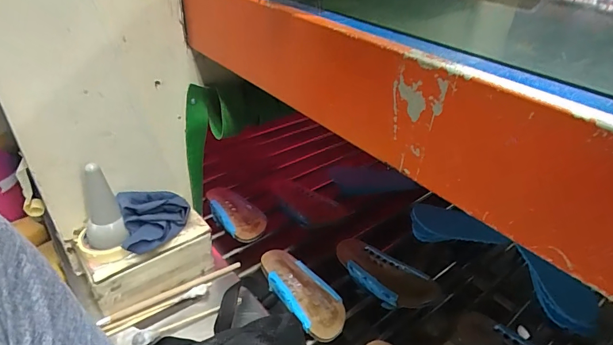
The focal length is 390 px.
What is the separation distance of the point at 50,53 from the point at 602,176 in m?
0.587

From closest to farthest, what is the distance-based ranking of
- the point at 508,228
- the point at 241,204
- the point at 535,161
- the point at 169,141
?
the point at 535,161 → the point at 508,228 → the point at 169,141 → the point at 241,204

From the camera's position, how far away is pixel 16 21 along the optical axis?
1.479ft

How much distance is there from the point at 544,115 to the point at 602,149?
0.035 m

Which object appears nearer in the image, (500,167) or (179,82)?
(500,167)

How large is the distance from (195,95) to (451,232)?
0.596 meters

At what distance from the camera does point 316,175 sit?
103.5 cm

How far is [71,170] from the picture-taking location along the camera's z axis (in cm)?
59.9

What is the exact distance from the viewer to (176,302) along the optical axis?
0.642 metres

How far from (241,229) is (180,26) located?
419 mm

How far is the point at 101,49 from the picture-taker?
52.5cm

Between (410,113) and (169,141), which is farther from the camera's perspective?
(169,141)

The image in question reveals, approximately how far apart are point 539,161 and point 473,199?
0.057 m

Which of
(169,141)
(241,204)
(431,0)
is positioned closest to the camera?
(431,0)

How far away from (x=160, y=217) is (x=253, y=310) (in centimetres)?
22.0

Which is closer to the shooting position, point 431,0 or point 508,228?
point 508,228

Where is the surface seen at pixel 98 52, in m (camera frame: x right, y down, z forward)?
(-0.284, -0.163, 0.525)

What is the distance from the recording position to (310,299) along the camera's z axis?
682mm

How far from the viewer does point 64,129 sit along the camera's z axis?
0.561m

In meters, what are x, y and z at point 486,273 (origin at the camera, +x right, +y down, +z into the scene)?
(0.557, 0.315, 1.195)

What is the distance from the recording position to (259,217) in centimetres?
84.2

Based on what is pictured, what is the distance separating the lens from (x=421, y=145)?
1.024 feet

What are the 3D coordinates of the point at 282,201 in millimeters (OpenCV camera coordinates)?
(-60, 73, 967)
